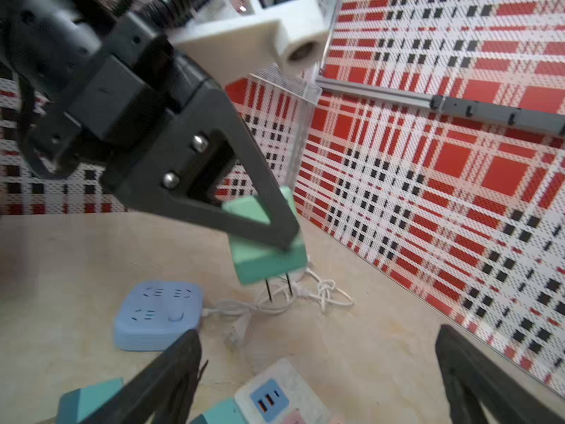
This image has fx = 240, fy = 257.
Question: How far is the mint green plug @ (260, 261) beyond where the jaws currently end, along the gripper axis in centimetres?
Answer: approx. 4.0 centimetres

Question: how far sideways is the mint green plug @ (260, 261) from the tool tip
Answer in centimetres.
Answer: left: 2.9 centimetres

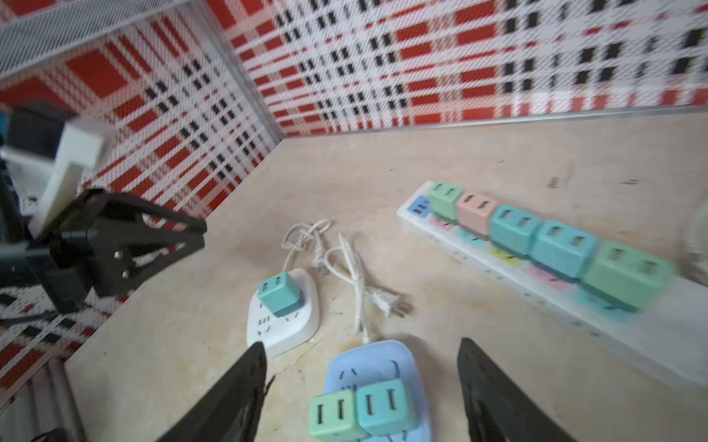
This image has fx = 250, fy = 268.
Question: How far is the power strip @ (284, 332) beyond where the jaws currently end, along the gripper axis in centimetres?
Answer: approx. 16.1 centimetres

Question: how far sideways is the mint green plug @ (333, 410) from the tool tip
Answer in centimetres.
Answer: left: 2.0 centimetres

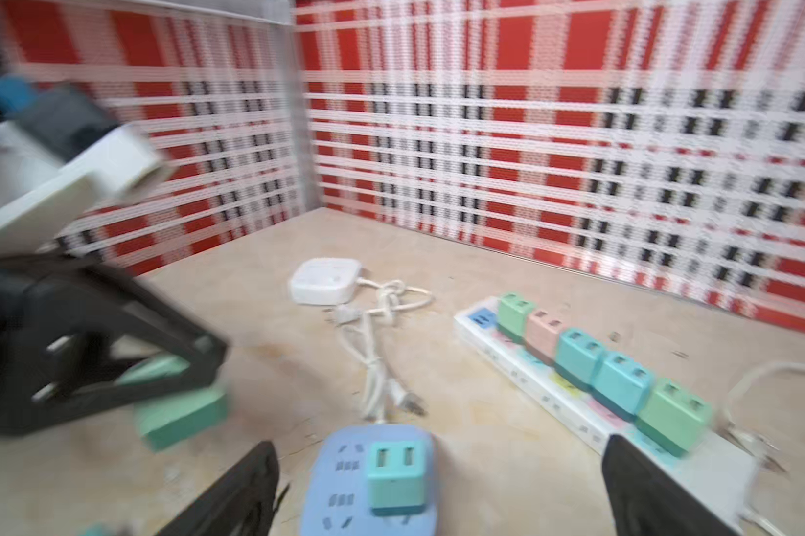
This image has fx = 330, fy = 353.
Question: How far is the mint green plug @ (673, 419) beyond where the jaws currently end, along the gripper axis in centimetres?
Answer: approx. 12.8 centimetres

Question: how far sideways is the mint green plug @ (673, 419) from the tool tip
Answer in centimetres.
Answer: right: 19.2 centimetres

